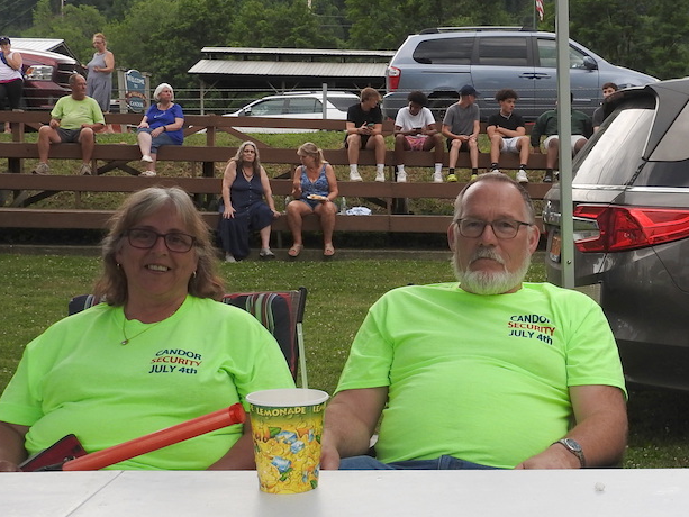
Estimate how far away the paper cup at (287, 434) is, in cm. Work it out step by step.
Endpoints: (287, 388), (287, 494)
True size: about 17.3 cm
Size in the image = 494 - 388 = 106 px
Focal length: about 1130 px
Distance from the camera = focal length * true size / size in the image = 1130 * 17.3 / 106 = 184.4 cm
